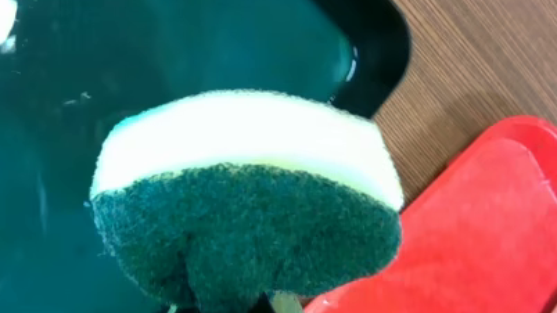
Depth of pixel (x=398, y=130) from the viewer in cm? Just the number.
27.2
Depth of pixel (x=553, y=292) from the viewer in cm? Just the number.
32.7
Depth of pixel (x=432, y=219) from the viewer in cm? Just the number.
28.4
